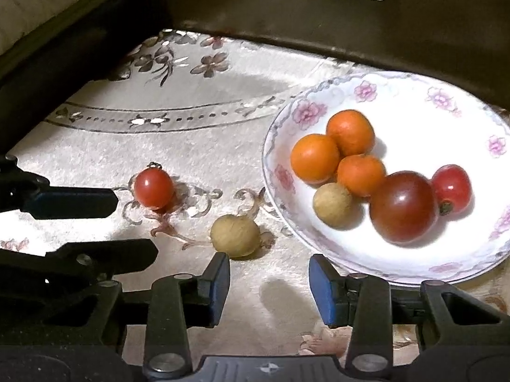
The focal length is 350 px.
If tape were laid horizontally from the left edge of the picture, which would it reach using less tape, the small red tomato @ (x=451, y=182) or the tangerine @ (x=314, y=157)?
The tangerine.

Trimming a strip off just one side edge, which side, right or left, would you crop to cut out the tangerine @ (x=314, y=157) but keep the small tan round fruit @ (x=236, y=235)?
Right.

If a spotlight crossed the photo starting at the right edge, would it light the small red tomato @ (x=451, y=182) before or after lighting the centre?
Before.

